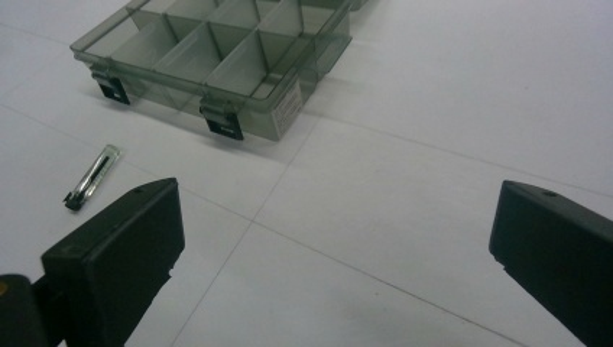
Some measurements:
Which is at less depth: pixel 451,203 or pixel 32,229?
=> pixel 451,203
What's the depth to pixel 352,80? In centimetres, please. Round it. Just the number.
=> 25
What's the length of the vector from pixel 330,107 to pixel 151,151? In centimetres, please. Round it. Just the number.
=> 14
